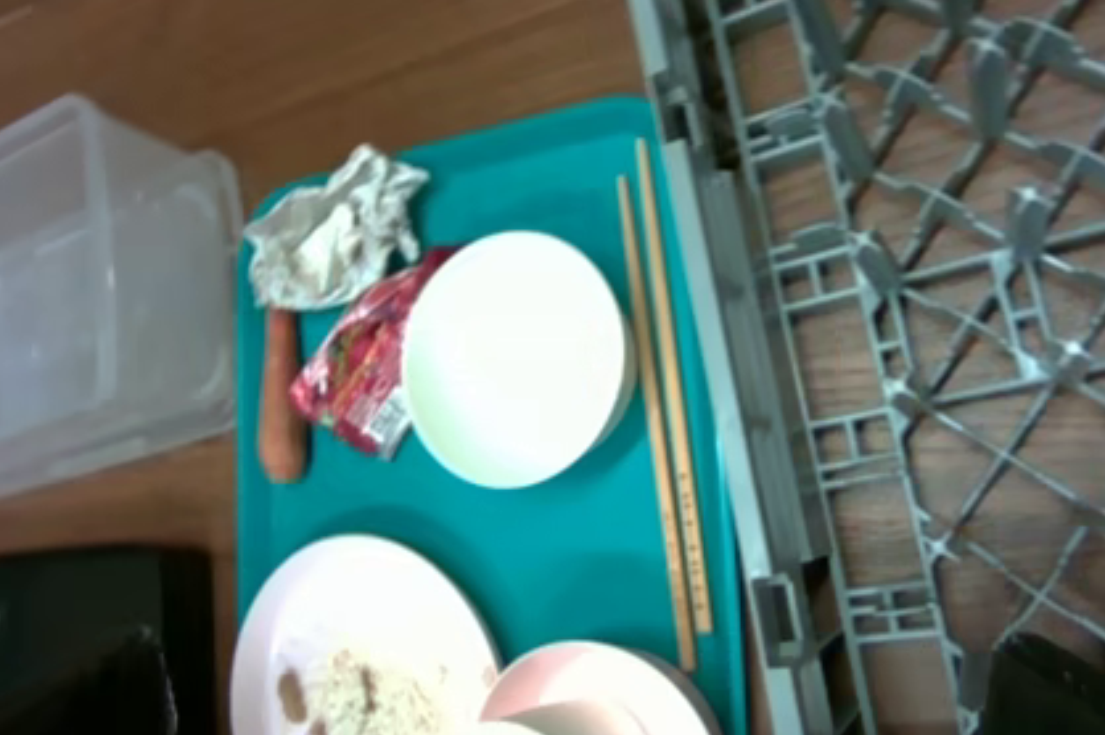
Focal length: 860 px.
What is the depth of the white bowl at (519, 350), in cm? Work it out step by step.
Physical size ≈ 11.6 cm
Edge pixels: (460, 253), (566, 466)
Apparent size = √((566 - 460)² + (466 - 253)²) = 238 px
Depth = focal length × physical size / apparent size = 860 × 11.6 / 238 = 41.9 cm
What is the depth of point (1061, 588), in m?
0.33
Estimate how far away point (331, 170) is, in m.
0.53
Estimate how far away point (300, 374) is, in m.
0.51
